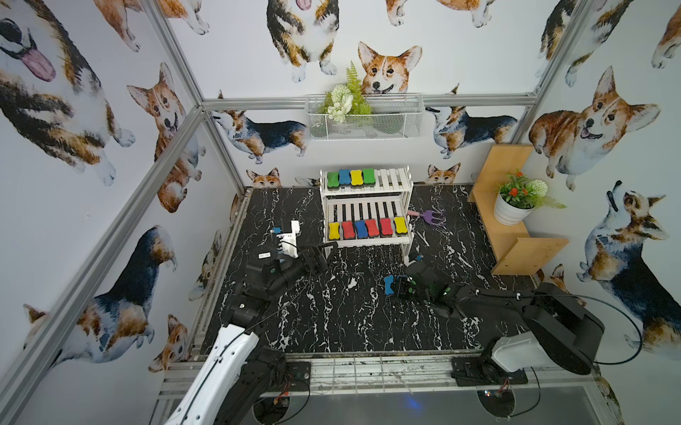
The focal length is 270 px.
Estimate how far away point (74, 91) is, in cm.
52.0
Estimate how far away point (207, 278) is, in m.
0.99
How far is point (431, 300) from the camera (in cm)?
69.0
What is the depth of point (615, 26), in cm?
68.8
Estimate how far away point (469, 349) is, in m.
0.81
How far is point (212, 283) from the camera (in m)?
0.99
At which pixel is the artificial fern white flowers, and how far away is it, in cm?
(343, 101), 80.6 cm
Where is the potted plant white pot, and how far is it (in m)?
(518, 196), 0.901 m
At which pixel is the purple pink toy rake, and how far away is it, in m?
(430, 215), 1.131 m
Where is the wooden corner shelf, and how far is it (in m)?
(515, 253), 0.831 m
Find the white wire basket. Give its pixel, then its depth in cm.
(389, 112), 95.5 cm
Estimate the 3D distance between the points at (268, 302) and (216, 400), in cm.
16.8
